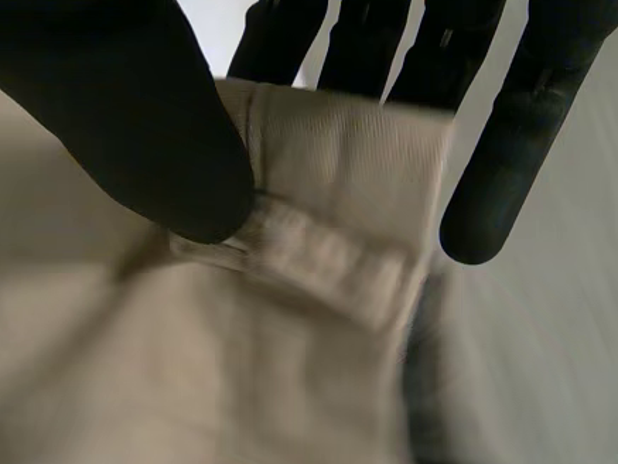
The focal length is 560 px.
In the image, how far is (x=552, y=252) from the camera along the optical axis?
60.5cm

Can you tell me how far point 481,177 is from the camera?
0.125 m

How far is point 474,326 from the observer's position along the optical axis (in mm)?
631

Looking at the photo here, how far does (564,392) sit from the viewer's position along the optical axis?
0.589 meters

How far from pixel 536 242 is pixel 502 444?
226 millimetres

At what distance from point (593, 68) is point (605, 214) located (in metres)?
0.158

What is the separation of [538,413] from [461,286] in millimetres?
158

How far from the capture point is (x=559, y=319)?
0.598 m

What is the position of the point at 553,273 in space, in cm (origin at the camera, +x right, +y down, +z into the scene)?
(26.4, 4.5, 60.3)

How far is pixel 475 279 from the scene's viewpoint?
63.4cm

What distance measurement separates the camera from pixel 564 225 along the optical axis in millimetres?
603

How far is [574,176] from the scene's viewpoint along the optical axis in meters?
0.603

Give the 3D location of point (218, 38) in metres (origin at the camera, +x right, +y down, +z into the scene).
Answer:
(-0.081, -0.173, 0.502)

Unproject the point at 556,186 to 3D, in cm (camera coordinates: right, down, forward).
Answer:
(26.9, -5.0, 61.0)

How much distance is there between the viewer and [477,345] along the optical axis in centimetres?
62.8
